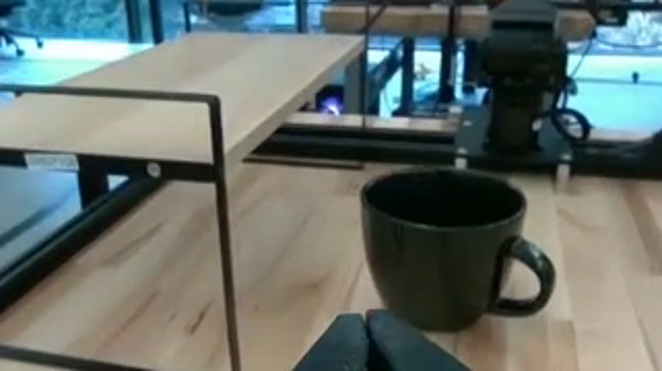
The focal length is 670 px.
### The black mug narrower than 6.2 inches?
yes

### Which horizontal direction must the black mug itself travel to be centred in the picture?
left

